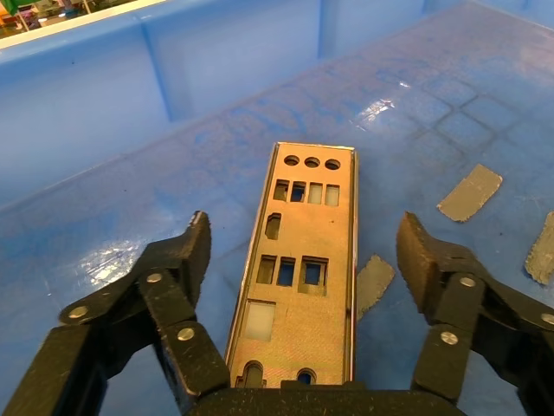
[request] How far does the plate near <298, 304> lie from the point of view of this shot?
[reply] 15.5 cm
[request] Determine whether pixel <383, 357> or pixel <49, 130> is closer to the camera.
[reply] Pixel <383, 357>
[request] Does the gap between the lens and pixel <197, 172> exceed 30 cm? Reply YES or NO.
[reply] NO
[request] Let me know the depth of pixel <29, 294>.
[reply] 17.2 cm
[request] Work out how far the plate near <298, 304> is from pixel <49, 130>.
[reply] 15.4 cm
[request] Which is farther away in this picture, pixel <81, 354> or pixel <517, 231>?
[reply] Pixel <517, 231>
